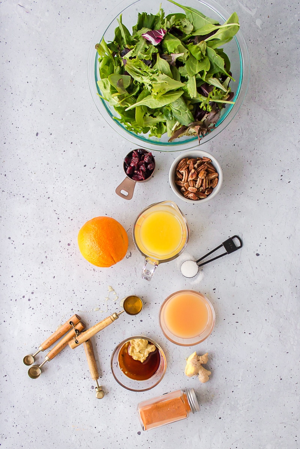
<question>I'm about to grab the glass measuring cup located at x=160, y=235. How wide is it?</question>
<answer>8.7 centimetres, roughly.</answer>
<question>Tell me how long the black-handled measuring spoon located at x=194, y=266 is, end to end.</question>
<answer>close to 10.7 centimetres</answer>
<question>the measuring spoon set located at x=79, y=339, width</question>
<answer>I'd say 13.3 centimetres.</answer>
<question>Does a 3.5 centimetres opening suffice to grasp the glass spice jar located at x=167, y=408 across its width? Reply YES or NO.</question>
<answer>NO</answer>
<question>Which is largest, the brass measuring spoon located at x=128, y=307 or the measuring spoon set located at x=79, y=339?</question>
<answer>In real life, the measuring spoon set.</answer>
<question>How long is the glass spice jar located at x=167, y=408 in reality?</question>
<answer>I make the glass spice jar located at x=167, y=408 about 9.6 centimetres.</answer>
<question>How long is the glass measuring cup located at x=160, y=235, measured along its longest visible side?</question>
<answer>Around 12.7 centimetres, longest side.</answer>
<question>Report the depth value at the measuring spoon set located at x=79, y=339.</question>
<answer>The depth is 67.8 centimetres.</answer>
